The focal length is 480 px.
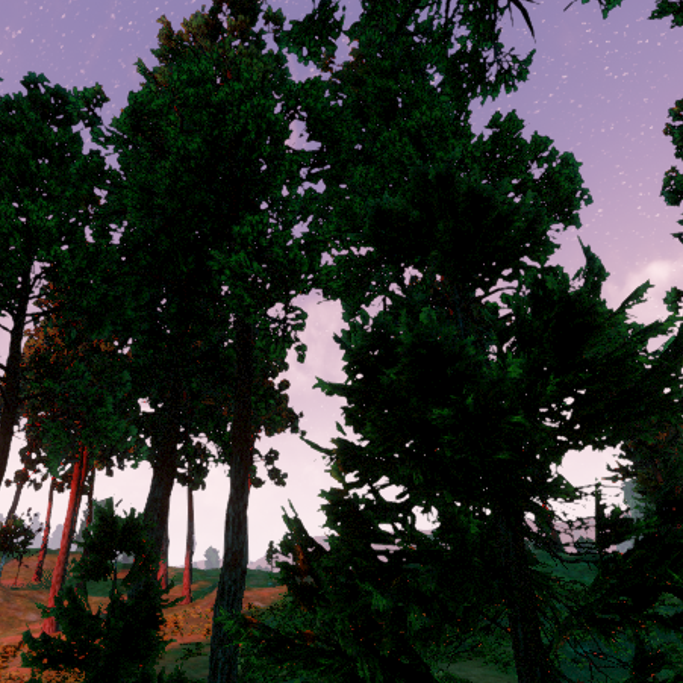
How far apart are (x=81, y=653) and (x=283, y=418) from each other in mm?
34031

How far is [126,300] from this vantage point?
16672 millimetres

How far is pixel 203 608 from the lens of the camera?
3372 cm

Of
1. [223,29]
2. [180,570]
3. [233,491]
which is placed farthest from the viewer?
[180,570]

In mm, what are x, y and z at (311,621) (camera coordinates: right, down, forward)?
(-1974, 16493, 29291)

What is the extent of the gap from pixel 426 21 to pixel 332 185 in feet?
18.6

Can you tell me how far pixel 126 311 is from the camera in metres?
16.9

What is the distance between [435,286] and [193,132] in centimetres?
3102

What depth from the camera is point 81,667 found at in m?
8.10

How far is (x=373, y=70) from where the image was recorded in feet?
52.2

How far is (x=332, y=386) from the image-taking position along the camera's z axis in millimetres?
5862

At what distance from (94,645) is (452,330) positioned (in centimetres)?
884

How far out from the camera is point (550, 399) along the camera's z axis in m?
5.21

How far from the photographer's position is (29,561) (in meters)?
52.3

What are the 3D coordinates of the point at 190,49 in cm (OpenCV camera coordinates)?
(-633, -1214, 1910)

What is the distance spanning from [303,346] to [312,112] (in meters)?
7.55

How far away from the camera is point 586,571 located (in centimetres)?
3841

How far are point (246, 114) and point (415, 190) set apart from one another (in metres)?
9.40

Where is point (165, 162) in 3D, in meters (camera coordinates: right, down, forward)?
(-6.65, -6.74, 17.39)

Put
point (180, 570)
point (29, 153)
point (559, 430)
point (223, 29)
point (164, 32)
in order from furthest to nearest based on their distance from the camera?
1. point (180, 570)
2. point (223, 29)
3. point (164, 32)
4. point (29, 153)
5. point (559, 430)

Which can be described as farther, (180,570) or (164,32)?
(180,570)

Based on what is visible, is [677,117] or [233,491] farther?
[677,117]

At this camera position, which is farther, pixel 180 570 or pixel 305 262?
pixel 180 570
